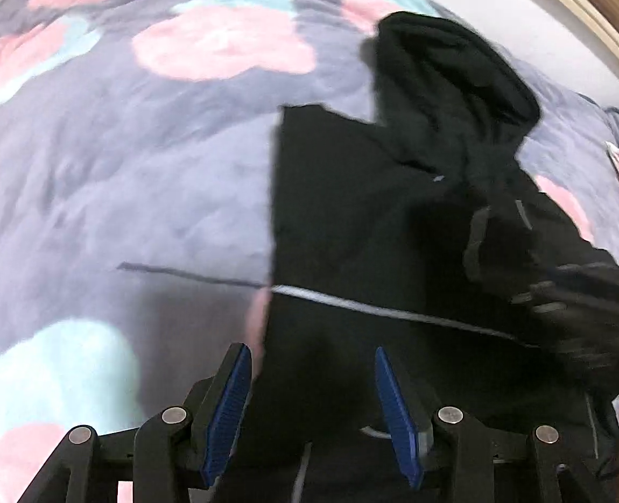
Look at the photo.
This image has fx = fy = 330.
distance camera to the large black hooded jacket seen at (366,197) = 0.29 metres
true distance the spot at pixel (168,236) to the large black hooded jacket seen at (366,197) = 0.17 metres
the grey quilt seen at (81,177) camera distance = 0.24 metres
